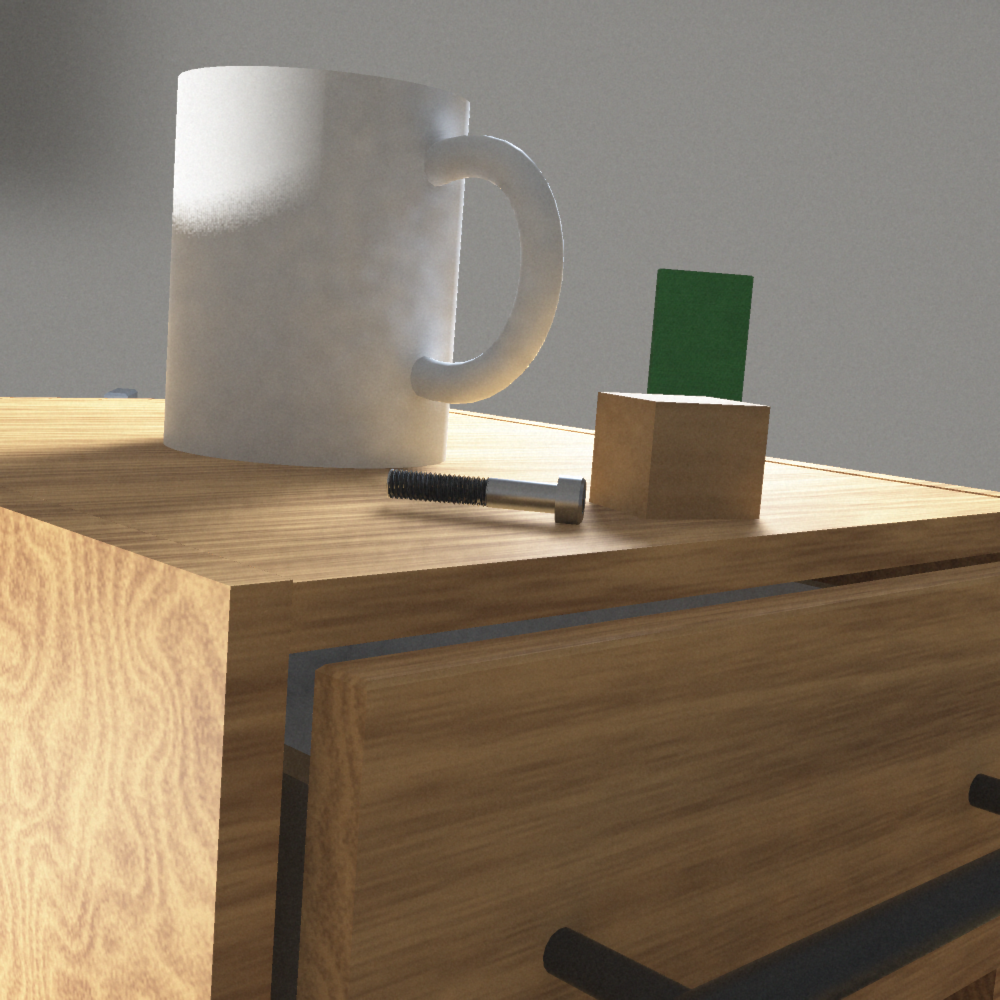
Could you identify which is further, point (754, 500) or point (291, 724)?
point (291, 724)

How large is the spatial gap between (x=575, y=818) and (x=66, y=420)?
0.750 ft

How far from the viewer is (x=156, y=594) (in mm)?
201

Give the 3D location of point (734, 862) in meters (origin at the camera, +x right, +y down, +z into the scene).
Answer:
(0.044, 0.068, 0.261)

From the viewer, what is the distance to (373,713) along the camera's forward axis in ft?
0.63

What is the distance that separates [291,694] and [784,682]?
31.0 centimetres

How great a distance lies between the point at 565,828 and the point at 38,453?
161mm

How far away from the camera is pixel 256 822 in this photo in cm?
19.6

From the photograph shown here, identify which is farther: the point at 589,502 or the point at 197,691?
the point at 589,502

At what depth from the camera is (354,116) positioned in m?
0.32

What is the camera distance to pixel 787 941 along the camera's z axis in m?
0.28

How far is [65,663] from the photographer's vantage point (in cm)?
22.2

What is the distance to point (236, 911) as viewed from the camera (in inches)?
7.71

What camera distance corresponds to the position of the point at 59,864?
0.744ft

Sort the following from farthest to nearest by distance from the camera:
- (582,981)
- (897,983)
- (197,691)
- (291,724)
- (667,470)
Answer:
1. (291,724)
2. (897,983)
3. (667,470)
4. (582,981)
5. (197,691)

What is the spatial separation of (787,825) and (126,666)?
0.14 m

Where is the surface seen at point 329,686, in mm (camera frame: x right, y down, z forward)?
(-24, 26, 197)

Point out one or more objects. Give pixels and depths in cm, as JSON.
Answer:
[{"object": "mug", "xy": [335, 267], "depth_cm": 32.3}]
